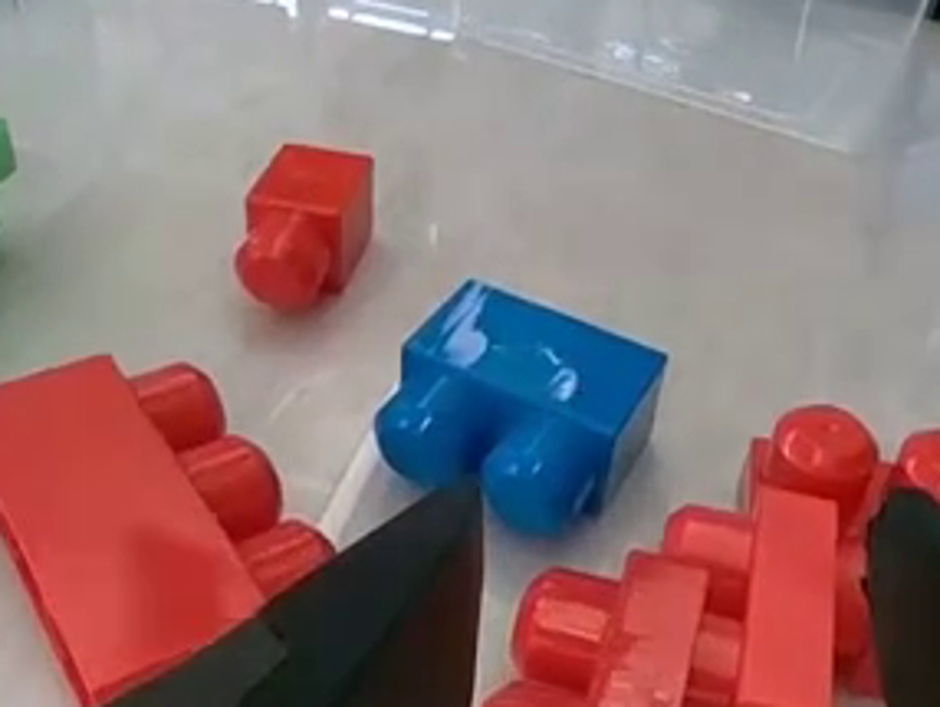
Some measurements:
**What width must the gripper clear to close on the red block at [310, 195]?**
About 1.6 in.

